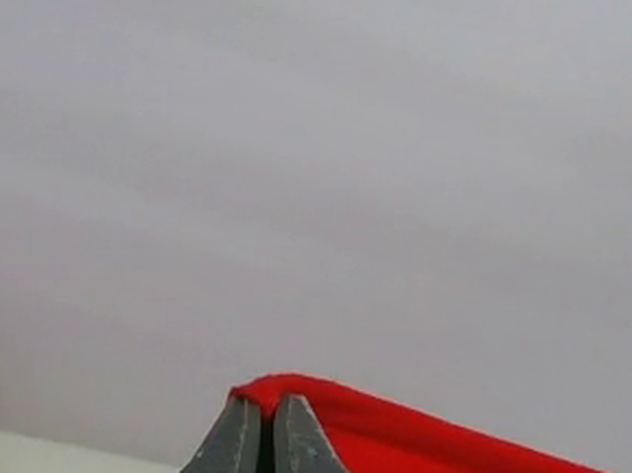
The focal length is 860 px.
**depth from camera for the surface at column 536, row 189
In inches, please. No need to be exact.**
37 inches.

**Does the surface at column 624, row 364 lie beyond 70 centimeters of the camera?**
Yes.

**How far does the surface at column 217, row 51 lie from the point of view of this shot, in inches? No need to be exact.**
33 inches.

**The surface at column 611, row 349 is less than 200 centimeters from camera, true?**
Yes.

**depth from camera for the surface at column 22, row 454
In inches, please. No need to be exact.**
38 inches.

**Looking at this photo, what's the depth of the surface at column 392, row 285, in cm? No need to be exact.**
97 centimeters.

